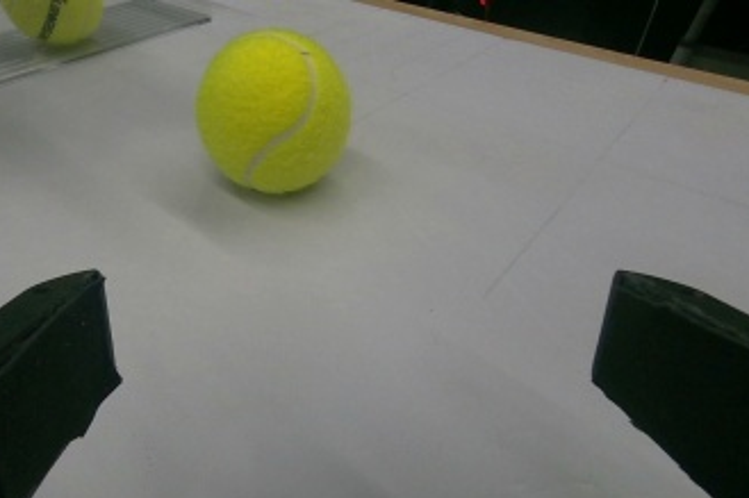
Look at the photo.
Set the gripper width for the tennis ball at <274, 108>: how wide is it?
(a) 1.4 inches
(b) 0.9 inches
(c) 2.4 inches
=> c
